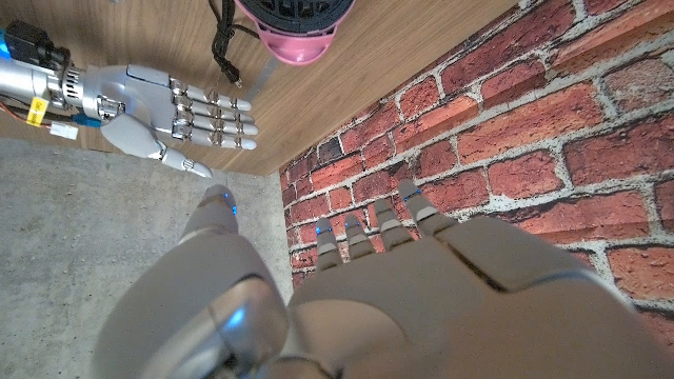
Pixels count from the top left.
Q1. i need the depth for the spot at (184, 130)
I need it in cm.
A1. 35.5 cm

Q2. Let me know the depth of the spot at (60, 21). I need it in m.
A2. 0.326 m

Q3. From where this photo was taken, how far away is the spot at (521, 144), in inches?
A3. 14.6 in

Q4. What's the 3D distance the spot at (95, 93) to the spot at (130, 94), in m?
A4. 0.034 m

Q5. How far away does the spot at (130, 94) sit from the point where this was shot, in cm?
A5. 31.3 cm

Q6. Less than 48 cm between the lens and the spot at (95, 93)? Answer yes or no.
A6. Yes

